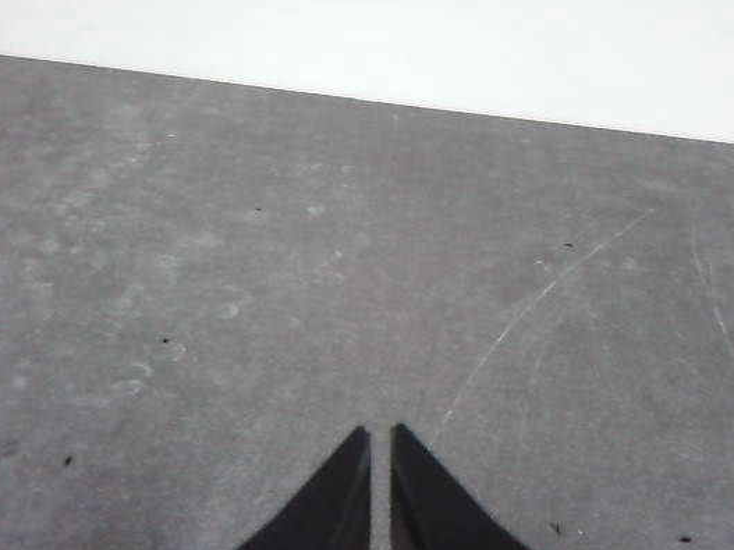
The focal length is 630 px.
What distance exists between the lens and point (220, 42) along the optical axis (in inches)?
26.06

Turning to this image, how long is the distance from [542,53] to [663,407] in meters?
0.447

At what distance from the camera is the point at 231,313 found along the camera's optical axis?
345mm

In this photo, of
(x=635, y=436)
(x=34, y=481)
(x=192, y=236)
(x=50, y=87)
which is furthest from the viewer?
(x=50, y=87)

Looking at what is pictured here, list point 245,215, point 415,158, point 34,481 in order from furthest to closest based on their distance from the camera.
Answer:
point 415,158 > point 245,215 > point 34,481

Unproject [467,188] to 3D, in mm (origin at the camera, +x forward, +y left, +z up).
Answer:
(526, -84, 72)

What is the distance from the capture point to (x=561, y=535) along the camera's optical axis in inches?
9.63

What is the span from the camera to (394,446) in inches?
4.35

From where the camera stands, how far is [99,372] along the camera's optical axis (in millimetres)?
297

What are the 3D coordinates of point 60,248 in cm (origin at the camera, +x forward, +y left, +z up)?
(38.4, 18.4, 1.6)

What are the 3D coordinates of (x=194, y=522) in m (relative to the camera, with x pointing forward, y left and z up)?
(0.234, 0.064, -0.093)

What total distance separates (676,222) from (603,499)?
12.72 inches

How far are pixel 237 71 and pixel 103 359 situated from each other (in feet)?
1.489

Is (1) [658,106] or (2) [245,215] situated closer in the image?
(2) [245,215]

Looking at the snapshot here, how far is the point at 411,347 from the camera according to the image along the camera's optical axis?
1.104ft

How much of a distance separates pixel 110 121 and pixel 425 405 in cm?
41.5

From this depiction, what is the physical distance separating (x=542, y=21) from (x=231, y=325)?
475 mm

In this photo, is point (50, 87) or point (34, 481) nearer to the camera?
point (34, 481)

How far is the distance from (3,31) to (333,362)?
583 millimetres

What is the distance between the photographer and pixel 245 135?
57.1 centimetres

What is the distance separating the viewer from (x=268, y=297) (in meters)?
0.363

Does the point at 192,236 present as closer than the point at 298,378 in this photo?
No

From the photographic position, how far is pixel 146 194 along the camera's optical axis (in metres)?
0.455
